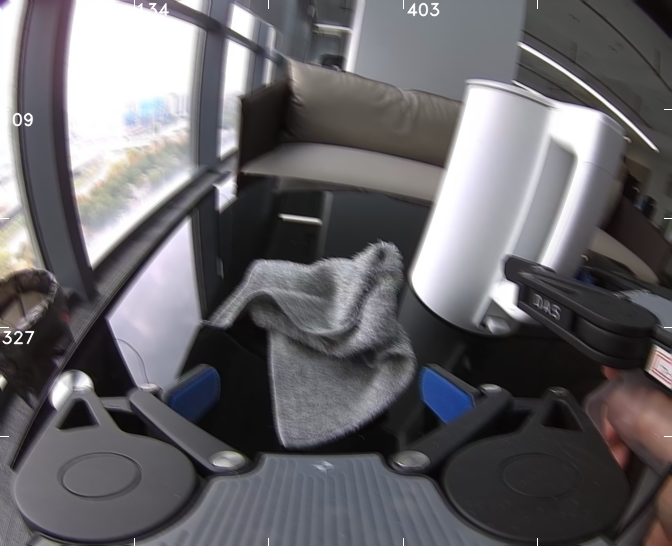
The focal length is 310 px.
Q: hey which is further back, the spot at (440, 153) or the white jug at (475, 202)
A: the spot at (440, 153)
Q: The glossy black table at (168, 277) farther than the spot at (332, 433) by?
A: 126 millimetres
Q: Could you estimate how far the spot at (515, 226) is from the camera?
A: 221 millimetres
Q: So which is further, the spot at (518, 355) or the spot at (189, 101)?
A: the spot at (189, 101)
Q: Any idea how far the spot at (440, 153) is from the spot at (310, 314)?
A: 1328 millimetres
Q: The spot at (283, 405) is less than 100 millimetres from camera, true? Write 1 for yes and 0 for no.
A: 0
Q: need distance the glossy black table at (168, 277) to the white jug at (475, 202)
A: 311 millimetres
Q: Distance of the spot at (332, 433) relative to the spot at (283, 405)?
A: 37 millimetres
